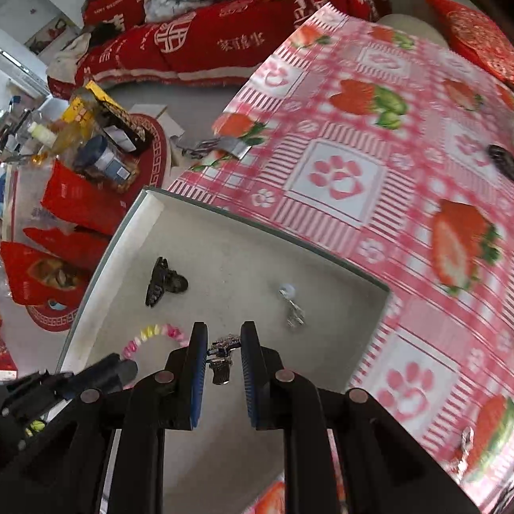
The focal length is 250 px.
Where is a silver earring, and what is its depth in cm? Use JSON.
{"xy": [292, 305], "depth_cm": 16.1}
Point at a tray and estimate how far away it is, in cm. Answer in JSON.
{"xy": [348, 284], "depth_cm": 14.1}
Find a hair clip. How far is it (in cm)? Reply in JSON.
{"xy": [163, 282], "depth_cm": 19.3}
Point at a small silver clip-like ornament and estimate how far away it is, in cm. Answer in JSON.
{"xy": [223, 357], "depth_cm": 12.3}
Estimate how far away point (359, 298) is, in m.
0.142
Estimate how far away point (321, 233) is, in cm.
17.2
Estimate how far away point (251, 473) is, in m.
0.137
